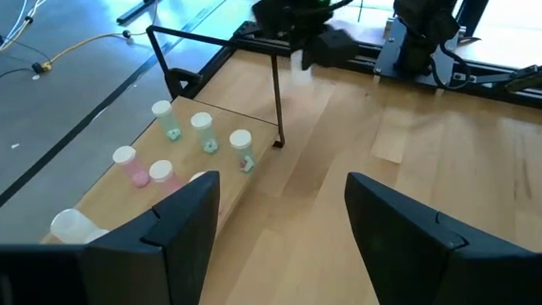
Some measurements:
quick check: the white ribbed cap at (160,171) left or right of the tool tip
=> left
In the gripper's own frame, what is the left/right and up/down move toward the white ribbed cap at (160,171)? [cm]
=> left 12, down 10
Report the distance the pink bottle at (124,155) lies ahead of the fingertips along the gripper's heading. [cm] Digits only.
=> 25
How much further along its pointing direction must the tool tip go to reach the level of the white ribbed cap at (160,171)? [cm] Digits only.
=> 23
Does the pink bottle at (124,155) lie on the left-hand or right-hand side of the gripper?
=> left
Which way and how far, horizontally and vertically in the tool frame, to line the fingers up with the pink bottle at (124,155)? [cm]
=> left 17, down 10
